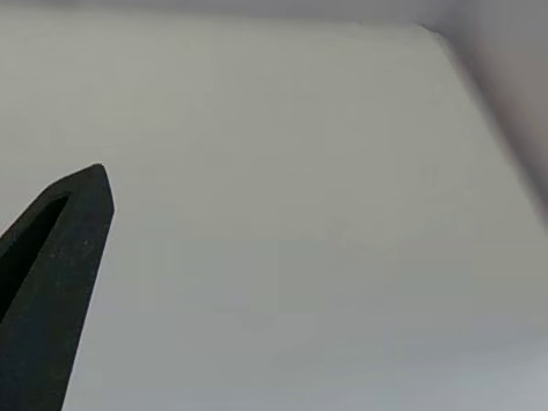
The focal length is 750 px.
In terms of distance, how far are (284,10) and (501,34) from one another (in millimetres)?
197

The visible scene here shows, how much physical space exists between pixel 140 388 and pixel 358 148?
0.836 feet

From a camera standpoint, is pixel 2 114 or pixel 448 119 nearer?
pixel 2 114

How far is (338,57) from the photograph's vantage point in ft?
2.149

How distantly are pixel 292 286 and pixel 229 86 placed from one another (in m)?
0.218

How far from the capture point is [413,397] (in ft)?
1.272

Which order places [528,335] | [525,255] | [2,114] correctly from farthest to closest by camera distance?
1. [2,114]
2. [525,255]
3. [528,335]

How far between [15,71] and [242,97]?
0.173 metres

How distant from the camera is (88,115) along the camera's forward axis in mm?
551

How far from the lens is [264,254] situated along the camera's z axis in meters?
0.460

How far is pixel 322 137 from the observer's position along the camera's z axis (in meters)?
0.561

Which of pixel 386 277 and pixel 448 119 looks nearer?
pixel 386 277

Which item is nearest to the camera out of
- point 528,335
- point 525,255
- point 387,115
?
point 528,335

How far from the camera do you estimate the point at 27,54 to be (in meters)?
0.605

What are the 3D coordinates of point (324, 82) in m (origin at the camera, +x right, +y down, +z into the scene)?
(0.043, -0.102, 0.619)

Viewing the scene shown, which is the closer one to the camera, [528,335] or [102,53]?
[528,335]

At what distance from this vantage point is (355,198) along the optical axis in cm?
50.9

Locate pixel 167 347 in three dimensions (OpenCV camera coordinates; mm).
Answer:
(-55, 75, 400)

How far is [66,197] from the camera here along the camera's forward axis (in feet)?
0.366

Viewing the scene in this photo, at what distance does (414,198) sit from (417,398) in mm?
168

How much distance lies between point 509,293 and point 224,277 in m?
0.174

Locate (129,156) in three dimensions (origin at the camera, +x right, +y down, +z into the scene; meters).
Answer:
(-0.097, -0.033, 0.518)

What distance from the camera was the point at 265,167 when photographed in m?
0.524
